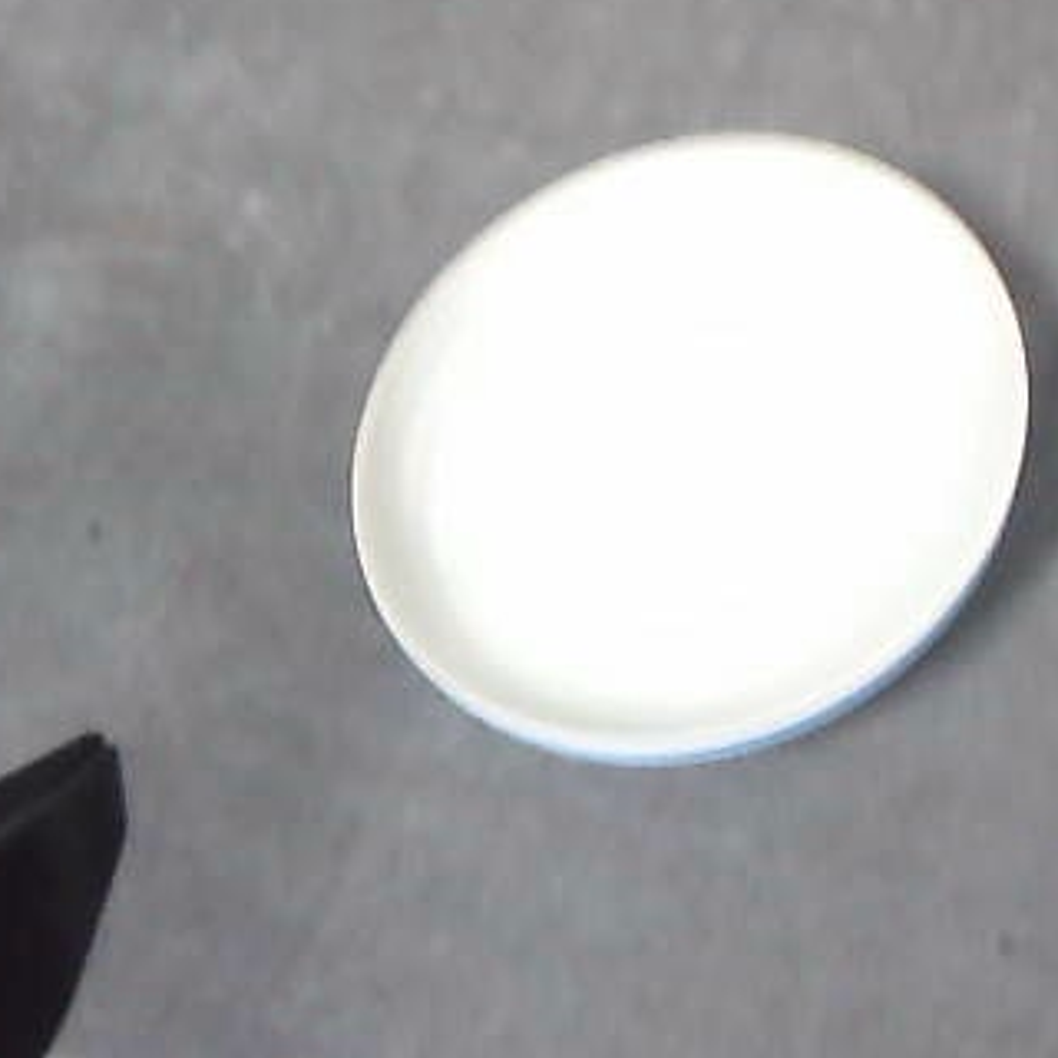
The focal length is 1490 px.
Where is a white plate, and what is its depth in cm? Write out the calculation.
Location: (689, 444)
Opposite edges: (377, 607), (1004, 293)
Span in the image = √((1004 - 377)² + (607 - 293)²) = 701 px
True span ≈ 20.0 cm
Distance from the camera = focal length × true span / span in the image = 1490 × 20.0 / 701 = 42.5 cm
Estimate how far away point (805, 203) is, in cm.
46.9
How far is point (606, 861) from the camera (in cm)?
40.8
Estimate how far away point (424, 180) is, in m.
0.541
